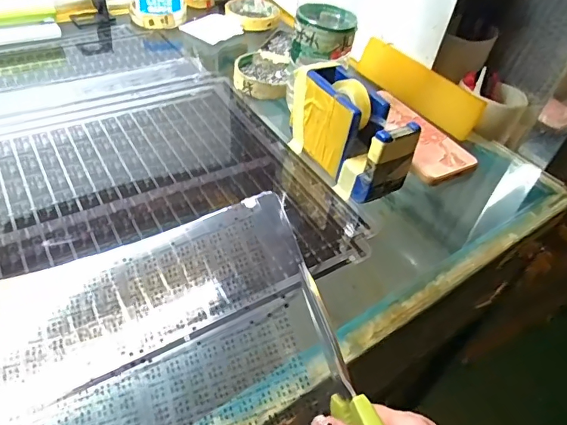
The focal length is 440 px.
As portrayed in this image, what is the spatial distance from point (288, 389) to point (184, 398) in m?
0.063

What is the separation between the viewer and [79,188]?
1.280ft

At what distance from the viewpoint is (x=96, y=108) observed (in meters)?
0.480

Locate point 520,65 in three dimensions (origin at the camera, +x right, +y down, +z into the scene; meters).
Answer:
(0.314, -0.195, 0.583)

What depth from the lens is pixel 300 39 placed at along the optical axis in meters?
0.454

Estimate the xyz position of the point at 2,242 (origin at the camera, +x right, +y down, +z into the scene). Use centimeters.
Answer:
(-21.6, 2.3, 33.9)

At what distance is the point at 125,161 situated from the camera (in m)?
0.423

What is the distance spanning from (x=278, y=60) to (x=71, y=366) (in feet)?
1.470

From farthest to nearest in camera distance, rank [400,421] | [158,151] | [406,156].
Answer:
[158,151]
[406,156]
[400,421]

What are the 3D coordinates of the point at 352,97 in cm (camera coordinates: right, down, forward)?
(6.3, -10.6, 40.2)

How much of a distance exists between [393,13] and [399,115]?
0.499 feet

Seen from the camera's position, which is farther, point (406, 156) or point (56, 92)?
point (56, 92)

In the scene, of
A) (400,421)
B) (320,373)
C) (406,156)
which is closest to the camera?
(400,421)

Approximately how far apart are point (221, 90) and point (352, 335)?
1.126 feet

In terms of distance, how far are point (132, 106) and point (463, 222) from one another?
0.526 metres

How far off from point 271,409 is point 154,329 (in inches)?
3.53

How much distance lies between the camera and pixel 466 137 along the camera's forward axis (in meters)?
0.532

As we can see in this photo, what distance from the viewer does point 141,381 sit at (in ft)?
0.891

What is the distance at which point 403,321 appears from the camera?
0.342 m

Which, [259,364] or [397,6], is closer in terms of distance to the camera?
[259,364]

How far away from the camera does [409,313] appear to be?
13.66 inches

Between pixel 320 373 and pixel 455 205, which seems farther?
pixel 455 205

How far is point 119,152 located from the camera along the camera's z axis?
431 millimetres
